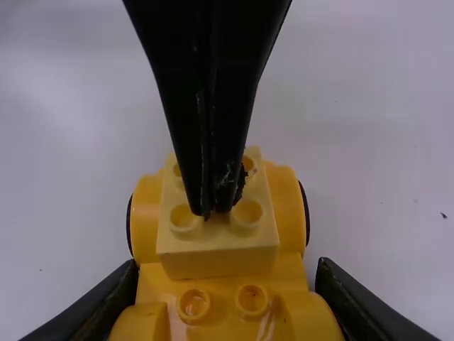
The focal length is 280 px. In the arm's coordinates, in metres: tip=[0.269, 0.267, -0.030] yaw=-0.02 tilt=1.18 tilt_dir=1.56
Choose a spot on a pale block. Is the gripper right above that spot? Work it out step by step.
Pale block: pixel (216, 258)
Where the gripper would land: (229, 275)
Error right in the image: about -0.003 m
Error up in the image: about -0.004 m
Image right, in the arm's axes = (cos(yaw), sin(yaw)) = (cos(-0.02), sin(-0.02)) = (1.000, -0.020)
Image up, in the arm's axes = (-sin(yaw), cos(yaw)) = (0.020, 1.000)
Move = error right * image right + error up * image up = -0.003 * (1.000, -0.020) + (-0.004) * (0.020, 1.000) = (-0.003, -0.004) m
Target = tip + move = (0.269, 0.267) + (-0.003, -0.004) = (0.266, 0.263) m
Length of the move = sqrt((-0.003)^2 + (-0.004)^2) = 0.005 m
Lined up (within 0.02 m)? 0.005 < 0.02, so yes
